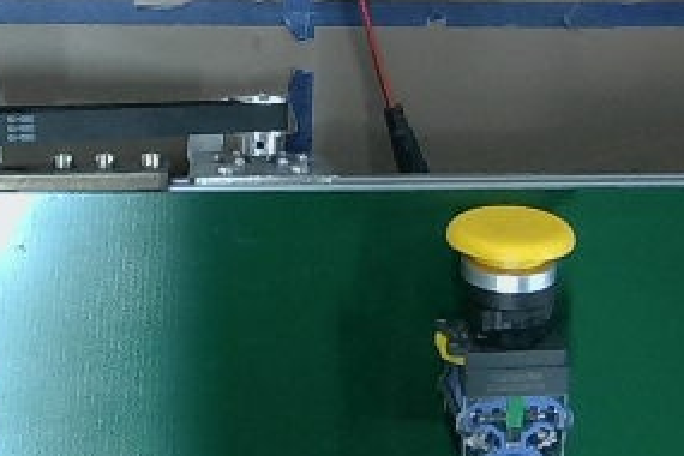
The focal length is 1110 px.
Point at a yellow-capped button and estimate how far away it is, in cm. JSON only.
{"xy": [512, 241], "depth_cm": 34.6}
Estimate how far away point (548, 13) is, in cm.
42.8
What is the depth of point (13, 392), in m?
0.367
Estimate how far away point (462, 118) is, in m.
0.433
